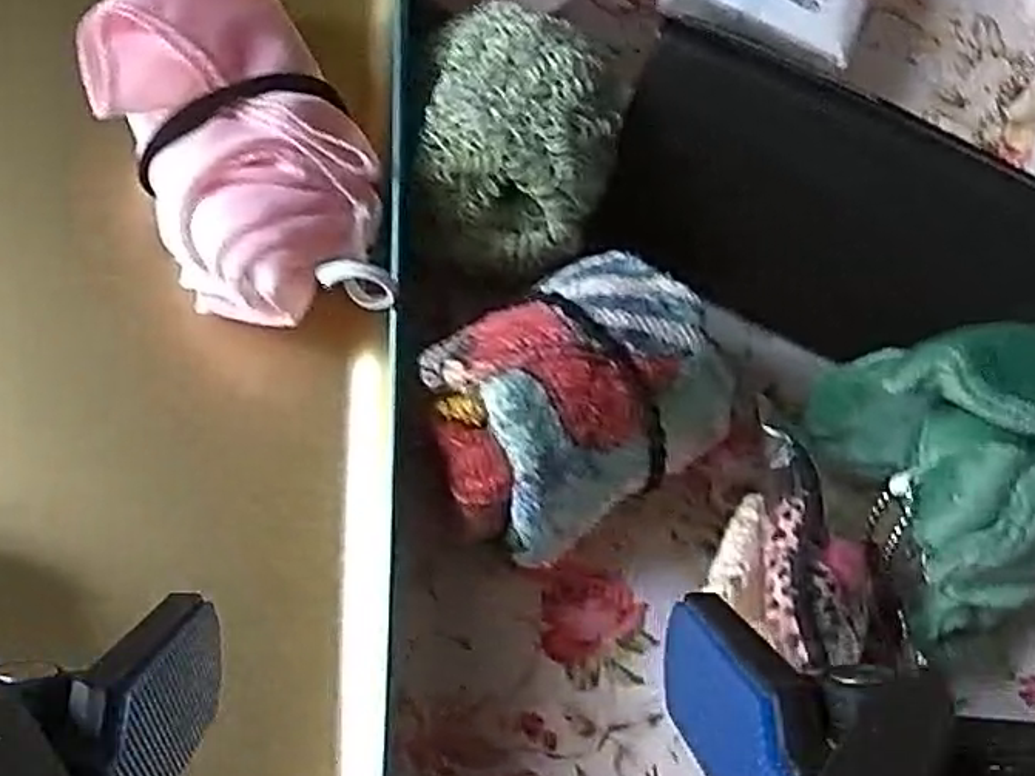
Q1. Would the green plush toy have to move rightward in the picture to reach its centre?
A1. No.

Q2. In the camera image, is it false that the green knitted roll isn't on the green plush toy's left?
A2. Yes.

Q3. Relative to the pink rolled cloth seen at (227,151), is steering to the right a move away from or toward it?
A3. Away from.

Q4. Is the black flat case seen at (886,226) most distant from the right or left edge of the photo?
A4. Left.

